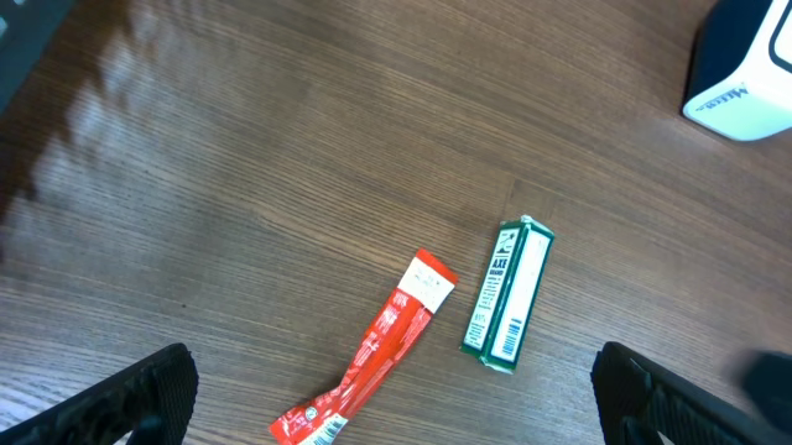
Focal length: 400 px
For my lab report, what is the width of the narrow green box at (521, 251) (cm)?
I'd put it at 3.5cm.

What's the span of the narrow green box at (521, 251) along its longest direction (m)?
It comes to about 0.098m.

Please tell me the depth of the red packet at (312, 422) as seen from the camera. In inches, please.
About 9.4in from the camera.

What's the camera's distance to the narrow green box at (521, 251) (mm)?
The depth is 263mm.

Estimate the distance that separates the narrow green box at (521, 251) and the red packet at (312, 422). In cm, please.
I get 16.7cm.

